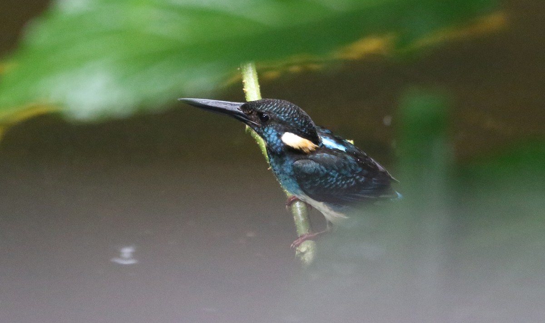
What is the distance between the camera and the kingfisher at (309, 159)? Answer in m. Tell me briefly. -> Around 0.489 m.
